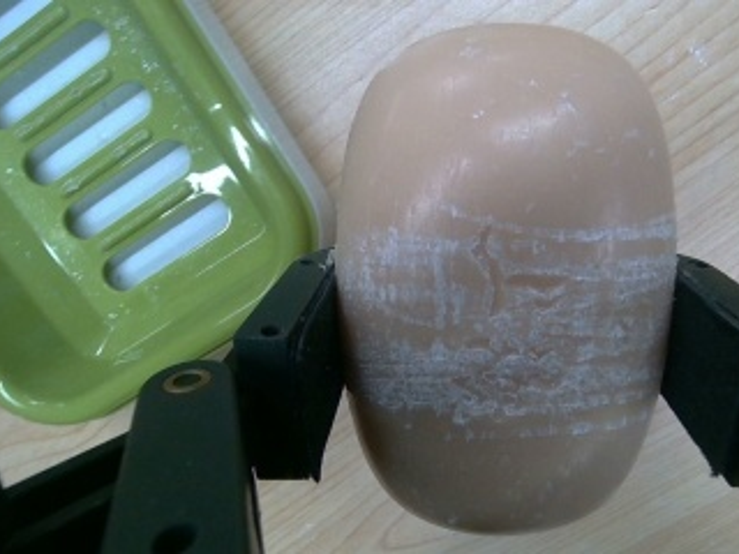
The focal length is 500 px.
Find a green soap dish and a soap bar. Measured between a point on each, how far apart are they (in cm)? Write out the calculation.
Green soap dish: pixel (144, 204), depth ~ 14.0 cm
Soap bar: pixel (504, 255), depth ~ 6.5 cm
Gap in the image plane ~ 9.4 cm
Depth gap = 14.0 - 6.5 = 7.5 cm
Distance = sqrt(gap in the image plane**2 + depth gap**2) = sqrt(9.4**2 + 7.5**2) = 12.0 cm
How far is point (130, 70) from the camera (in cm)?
13.2
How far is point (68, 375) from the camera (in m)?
0.135
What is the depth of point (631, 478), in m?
0.162
